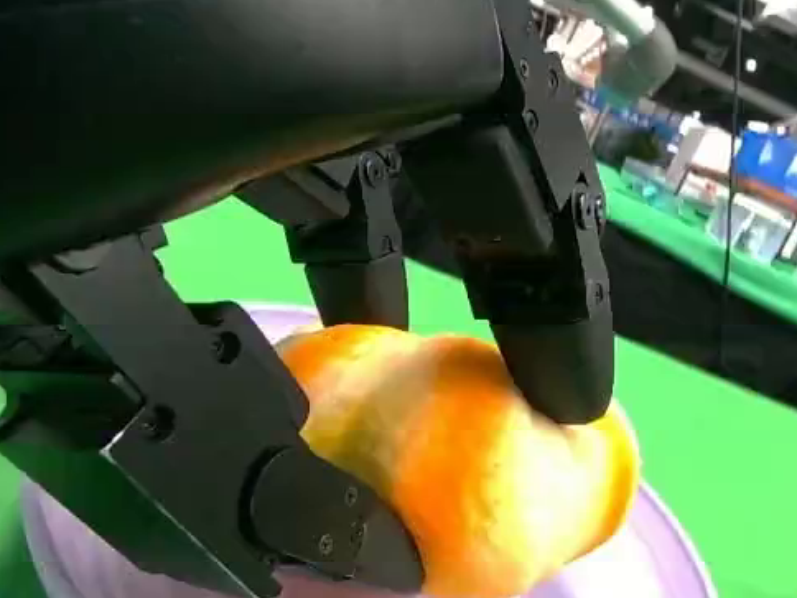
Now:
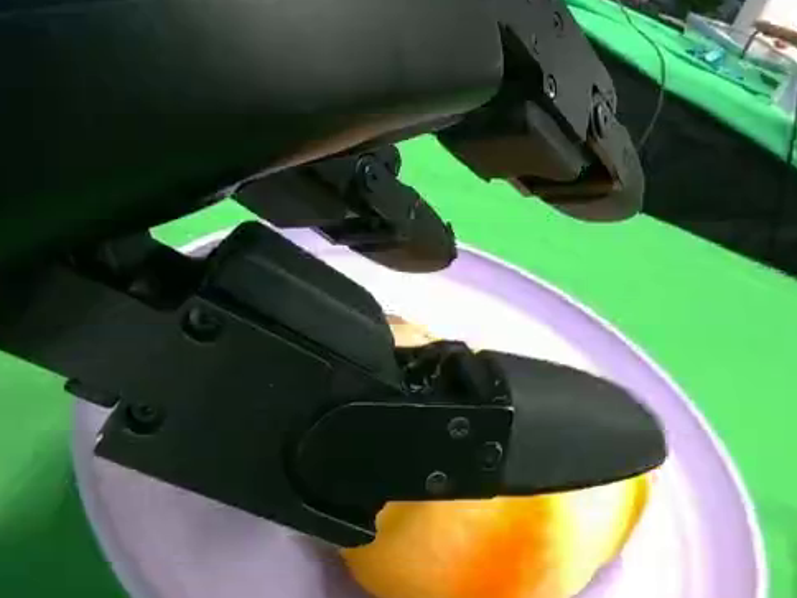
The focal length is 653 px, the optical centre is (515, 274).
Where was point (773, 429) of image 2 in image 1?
[724, 513]
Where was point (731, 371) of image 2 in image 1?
[682, 462]
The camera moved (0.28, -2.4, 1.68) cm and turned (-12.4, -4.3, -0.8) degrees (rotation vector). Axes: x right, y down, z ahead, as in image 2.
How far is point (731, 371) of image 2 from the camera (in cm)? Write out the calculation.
Same point in image 1: (682, 462)
Lens distortion: small
Without the rotation = (682, 462) rotated by (12.4, 4.3, 0.8) degrees = (726, 321)
Shift in y = 321 - 371 = -50 px
Pixels from centre = 321 - 274 = 47 px
Depth = (focal length × move down - pixels from centre × move ahead) / shift = (653 × (-2.4) - 47 × 1.68) / (-50) = (-1567.2 - 78.96) / (-50) = -1646.16 / (-50) = 32.9 cm
